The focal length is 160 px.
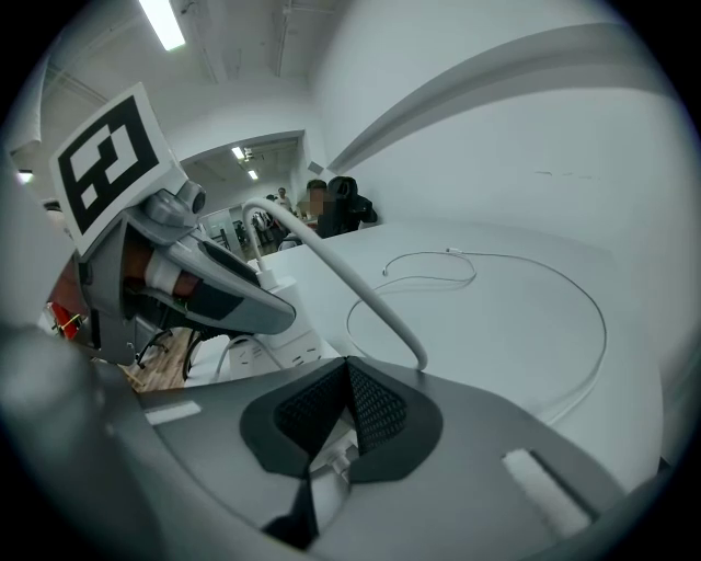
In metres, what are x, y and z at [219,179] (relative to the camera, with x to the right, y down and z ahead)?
(-3.983, -2.988, 3.761)

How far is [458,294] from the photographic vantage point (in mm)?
216

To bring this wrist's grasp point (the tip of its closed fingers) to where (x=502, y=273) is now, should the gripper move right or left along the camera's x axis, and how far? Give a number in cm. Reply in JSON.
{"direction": "right", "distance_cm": 28.2}

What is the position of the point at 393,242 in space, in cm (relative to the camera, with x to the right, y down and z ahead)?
(14.6, -11.7, 53.9)

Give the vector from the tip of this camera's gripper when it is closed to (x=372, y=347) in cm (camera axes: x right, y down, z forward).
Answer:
(3.1, 2.3, 6.1)

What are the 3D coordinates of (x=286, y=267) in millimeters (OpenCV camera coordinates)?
(-204, -30, 502)

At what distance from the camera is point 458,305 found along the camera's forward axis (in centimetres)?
19.6

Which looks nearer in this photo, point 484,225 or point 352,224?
point 484,225

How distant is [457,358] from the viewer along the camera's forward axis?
129 millimetres

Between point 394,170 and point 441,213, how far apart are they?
597 mm

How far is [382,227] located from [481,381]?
84.0 cm

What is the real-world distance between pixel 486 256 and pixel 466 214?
683mm

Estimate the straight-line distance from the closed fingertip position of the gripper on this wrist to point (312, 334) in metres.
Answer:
0.05

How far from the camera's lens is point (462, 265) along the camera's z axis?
294 mm

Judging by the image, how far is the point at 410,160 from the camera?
1.03 metres

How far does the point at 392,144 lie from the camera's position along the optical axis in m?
1.11

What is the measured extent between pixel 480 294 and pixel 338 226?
57.60 inches

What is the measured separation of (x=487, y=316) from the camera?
16.3cm

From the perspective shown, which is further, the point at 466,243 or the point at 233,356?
the point at 466,243

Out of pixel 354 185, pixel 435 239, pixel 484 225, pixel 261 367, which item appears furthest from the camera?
pixel 354 185

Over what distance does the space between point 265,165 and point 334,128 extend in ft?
12.80

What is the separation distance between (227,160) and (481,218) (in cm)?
606.9

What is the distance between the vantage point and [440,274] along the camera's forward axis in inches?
11.06

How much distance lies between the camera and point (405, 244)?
49.0cm

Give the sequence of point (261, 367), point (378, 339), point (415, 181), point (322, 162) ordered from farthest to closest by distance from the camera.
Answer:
point (322, 162) > point (415, 181) > point (378, 339) > point (261, 367)

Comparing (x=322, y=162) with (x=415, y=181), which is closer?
(x=415, y=181)

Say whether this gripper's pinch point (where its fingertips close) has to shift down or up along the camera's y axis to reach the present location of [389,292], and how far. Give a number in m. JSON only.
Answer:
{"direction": "up", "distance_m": 0.029}
